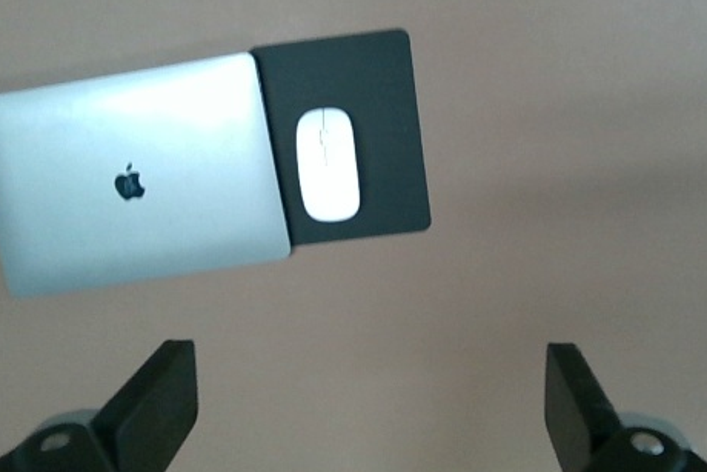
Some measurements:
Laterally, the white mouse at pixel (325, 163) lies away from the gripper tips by 7.2 cm to the left.
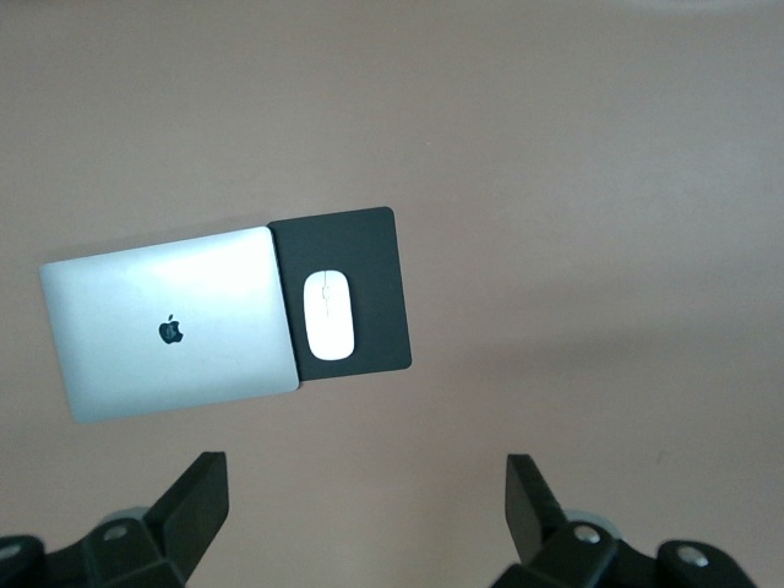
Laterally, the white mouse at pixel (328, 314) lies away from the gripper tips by 7.3 cm to the left.
